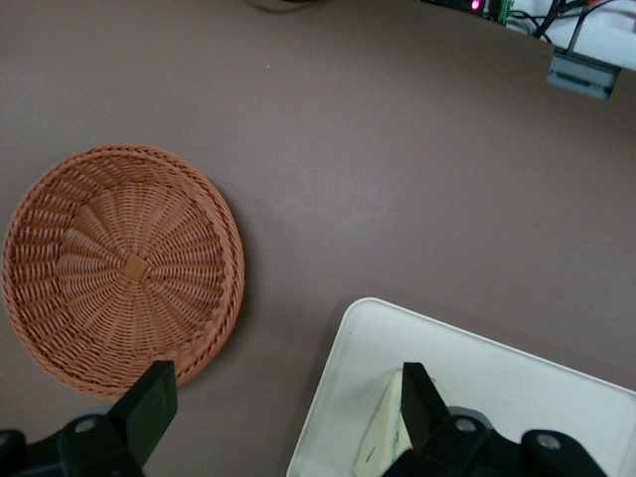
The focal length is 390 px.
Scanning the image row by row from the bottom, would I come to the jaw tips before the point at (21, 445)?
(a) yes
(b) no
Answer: b
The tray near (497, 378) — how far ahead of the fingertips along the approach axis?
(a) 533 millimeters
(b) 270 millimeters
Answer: b
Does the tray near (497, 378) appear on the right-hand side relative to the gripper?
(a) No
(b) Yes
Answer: b
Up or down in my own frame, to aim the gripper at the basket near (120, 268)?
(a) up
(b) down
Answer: b
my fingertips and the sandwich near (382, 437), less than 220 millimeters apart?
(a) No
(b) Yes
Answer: a
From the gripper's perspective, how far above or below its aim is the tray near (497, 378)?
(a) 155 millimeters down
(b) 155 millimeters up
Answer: a
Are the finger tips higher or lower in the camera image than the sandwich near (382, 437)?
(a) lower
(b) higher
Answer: b
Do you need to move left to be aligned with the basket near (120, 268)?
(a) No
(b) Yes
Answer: b
